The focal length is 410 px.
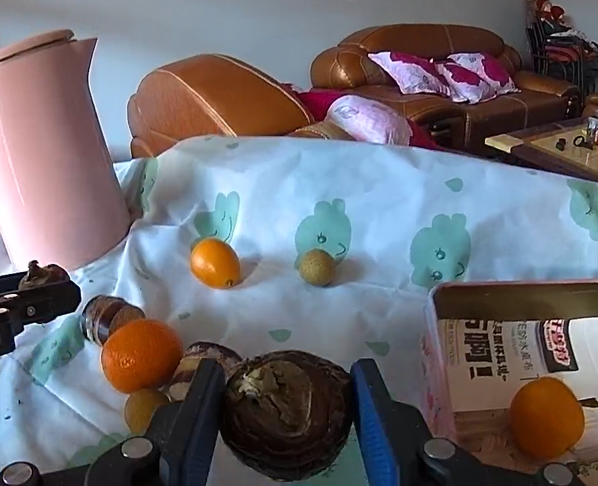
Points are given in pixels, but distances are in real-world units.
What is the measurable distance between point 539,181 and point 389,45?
8.508ft

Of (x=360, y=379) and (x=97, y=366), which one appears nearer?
(x=360, y=379)

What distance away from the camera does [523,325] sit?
8.49 inches

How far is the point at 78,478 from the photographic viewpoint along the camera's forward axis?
0.066 metres

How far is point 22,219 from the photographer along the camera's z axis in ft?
1.017

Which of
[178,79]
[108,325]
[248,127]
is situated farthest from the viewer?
[178,79]

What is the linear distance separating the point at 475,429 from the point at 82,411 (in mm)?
215

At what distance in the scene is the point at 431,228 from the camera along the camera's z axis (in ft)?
0.921

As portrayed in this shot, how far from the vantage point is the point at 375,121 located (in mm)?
1300

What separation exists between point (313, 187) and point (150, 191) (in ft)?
0.575

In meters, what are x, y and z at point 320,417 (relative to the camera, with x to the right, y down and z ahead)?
(0.006, 0.045, 0.099)

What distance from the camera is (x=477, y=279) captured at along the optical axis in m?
0.265

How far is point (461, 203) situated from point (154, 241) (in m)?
0.250

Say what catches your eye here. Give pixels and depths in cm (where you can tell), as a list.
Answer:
- small yellow-green fruit (316, 268): 28.1 cm
- pink tin box (439, 339)
- white cloth (413, 219): 29.0 cm

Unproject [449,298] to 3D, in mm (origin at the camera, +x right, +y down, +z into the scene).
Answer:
(81, 29, 210)

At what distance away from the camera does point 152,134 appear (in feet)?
5.518

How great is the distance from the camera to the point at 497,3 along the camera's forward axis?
3.133m

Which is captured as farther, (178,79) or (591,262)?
(178,79)
